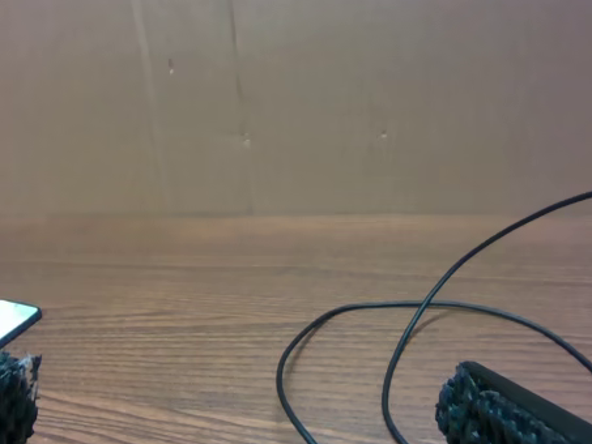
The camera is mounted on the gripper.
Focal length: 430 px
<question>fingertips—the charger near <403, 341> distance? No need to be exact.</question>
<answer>The charger near <403, 341> is 0.30 m away.</answer>
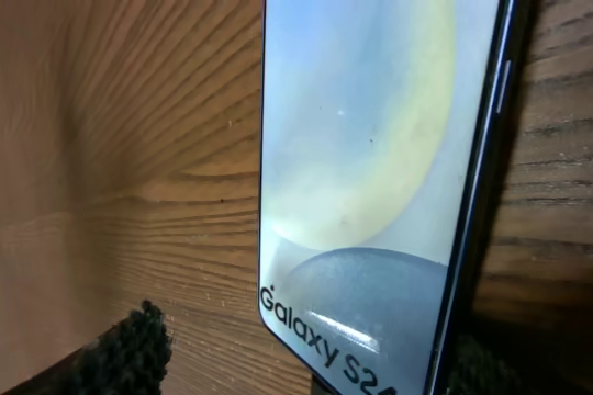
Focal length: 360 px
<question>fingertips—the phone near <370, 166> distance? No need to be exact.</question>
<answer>The phone near <370, 166> is 0.05 m away.</answer>
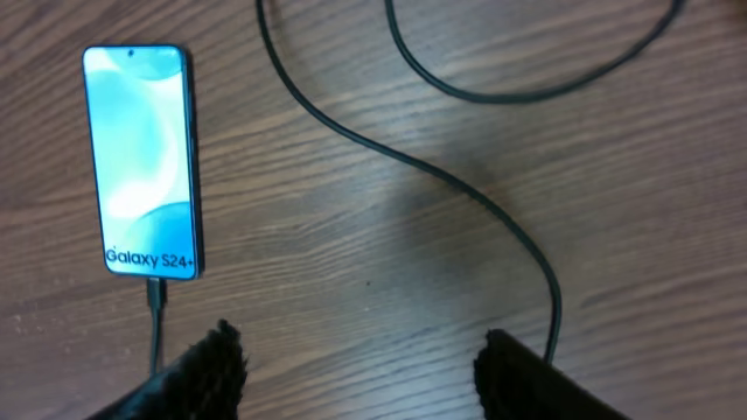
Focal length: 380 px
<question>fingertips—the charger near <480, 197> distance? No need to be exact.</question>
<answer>The charger near <480, 197> is 0.16 m away.</answer>
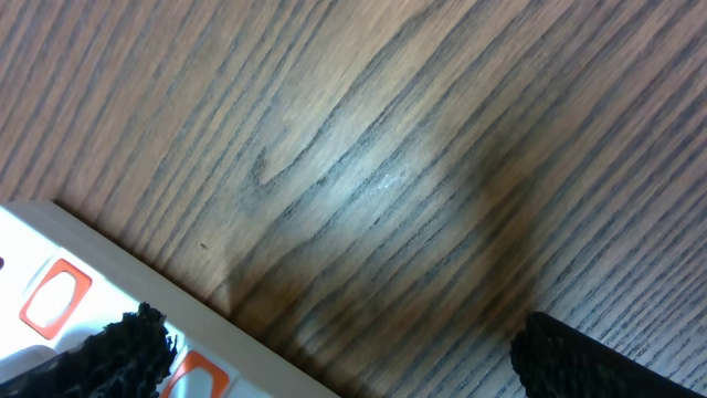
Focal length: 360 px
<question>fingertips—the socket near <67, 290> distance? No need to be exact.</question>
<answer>The socket near <67, 290> is 0.09 m away.</answer>
